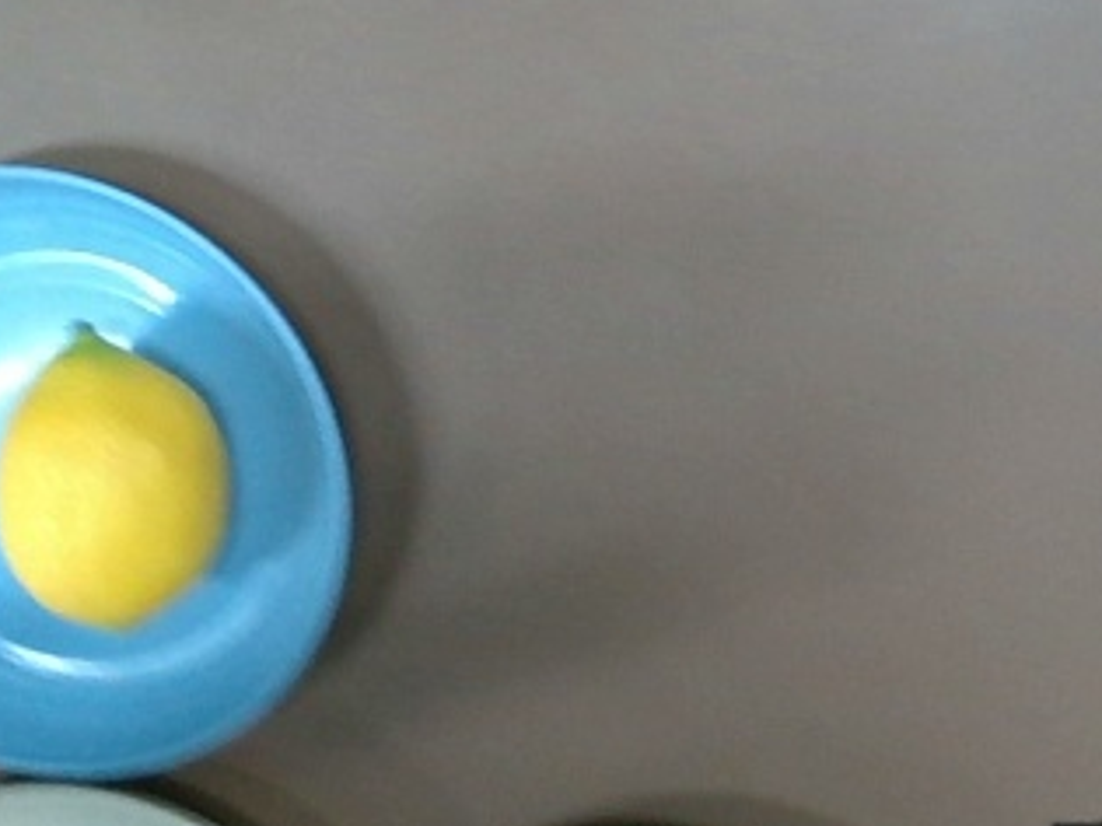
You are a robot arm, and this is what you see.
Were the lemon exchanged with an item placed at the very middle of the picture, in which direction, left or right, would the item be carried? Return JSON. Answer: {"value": "left"}
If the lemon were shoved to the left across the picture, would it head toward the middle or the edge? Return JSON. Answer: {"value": "the edge"}
